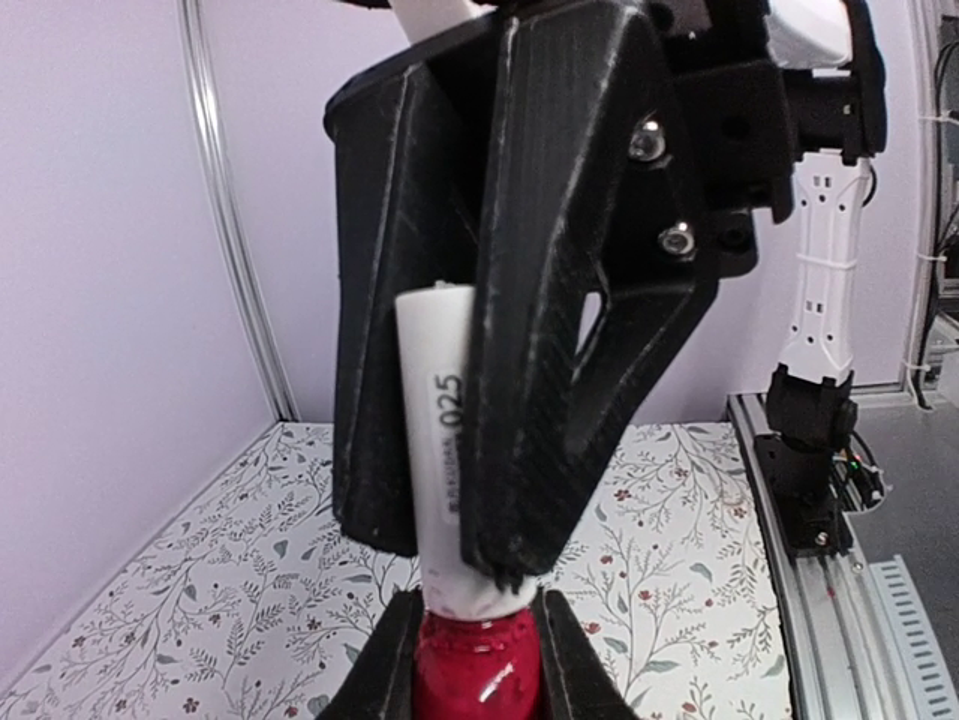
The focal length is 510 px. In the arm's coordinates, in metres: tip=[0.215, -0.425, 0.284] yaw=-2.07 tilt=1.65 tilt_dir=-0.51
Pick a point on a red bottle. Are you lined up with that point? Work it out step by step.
Red bottle: at (477, 668)
Where the gripper would land if lowered vertically: (476, 612)
Error right in the picture ≈ 0.003 m
Error up in the picture ≈ -0.027 m
Picture right, in the arm's axes = (cos(yaw), sin(yaw)) = (cos(-2.07), sin(-2.07)) = (-0.479, -0.878)
Picture up, in the arm's axes = (-sin(yaw), cos(yaw)) = (0.878, -0.479)
Move = error right × picture right + error up × picture up = 0.003 × (-0.479, -0.878) + (-0.027) × (0.878, -0.479) = (-0.025, 0.010) m
Goal = tip + move = (0.215, -0.425) + (-0.025, 0.010) = (0.190, -0.415) m
Distance to move = √((-0.025)² + 0.010²) = 0.027 m
Lined up (within 0.02 m)? 0.027 ≥ 0.02, so no
